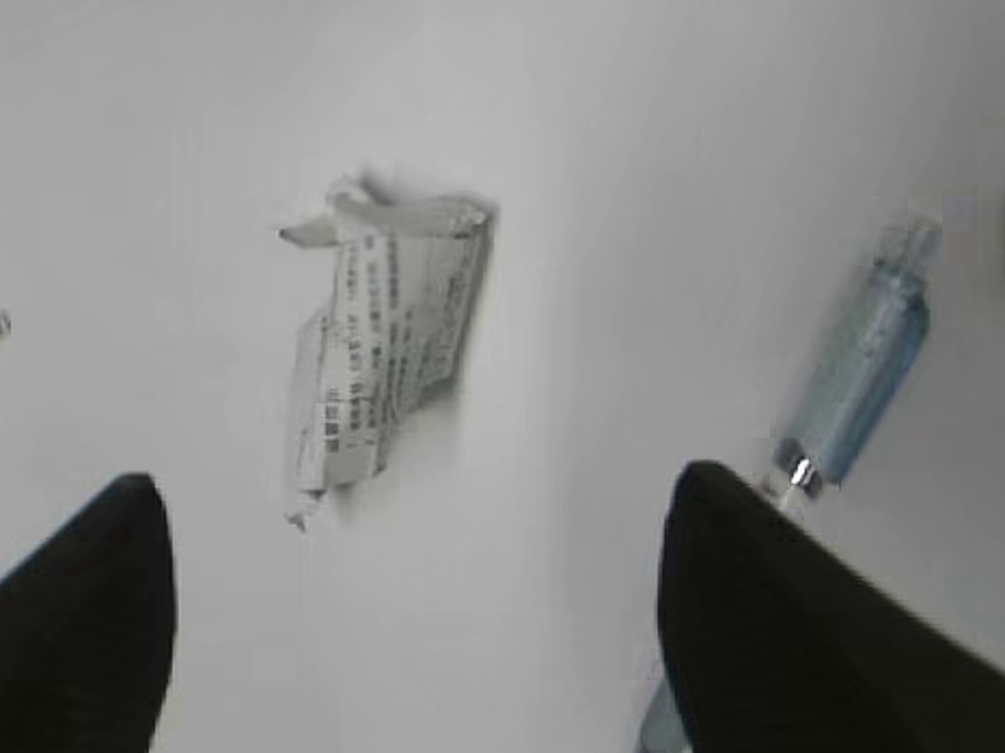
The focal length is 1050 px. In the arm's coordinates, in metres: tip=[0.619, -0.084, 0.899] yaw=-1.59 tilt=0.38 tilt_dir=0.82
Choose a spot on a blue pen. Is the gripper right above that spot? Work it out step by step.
Blue pen: pixel (824, 434)
Going straight down, the gripper lands at: (562, 347)
Error right in the image ≈ 0.056 m
Error up in the image ≈ -0.014 m
Image right, in the arm's axes = (cos(yaw), sin(yaw)) = (cos(-1.59), sin(-1.59)) = (-0.019, -1.000)
Image up, in the arm's axes = (-sin(yaw), cos(yaw)) = (1.000, -0.019)
Move = error right * image right + error up * image up = 0.056 * (-0.019, -1.000) + (-0.014) * (1.000, -0.019) = (-0.015, -0.056) m
Goal = tip + move = (0.619, -0.084) + (-0.015, -0.056) = (0.604, -0.140) m
Distance to move = sqrt((-0.015)^2 + (-0.056)^2) = 0.058 m
Lined up (within 0.02 m)? 0.058 >= 0.02, so no
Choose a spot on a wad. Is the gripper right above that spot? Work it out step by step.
Wad: pixel (382, 346)
Going straight down, the gripper lands at: (562, 347)
Error right in the image ≈ -0.031 m
Error up in the image ≈ 0.006 m
Image right, in the arm's axes = (cos(yaw), sin(yaw)) = (cos(-1.59), sin(-1.59)) = (-0.019, -1.000)
Image up, in the arm's axes = (-sin(yaw), cos(yaw)) = (1.000, -0.019)
Move = error right * image right + error up * image up = -0.031 * (-0.019, -1.000) + 0.006 * (1.000, -0.019) = (0.007, 0.031) m
Goal = tip + move = (0.619, -0.084) + (0.007, 0.031) = (0.626, -0.053) m
Distance to move = sqrt(0.007^2 + 0.031^2) = 0.032 m
Lined up (within 0.02 m)? 0.032 >= 0.02, so no
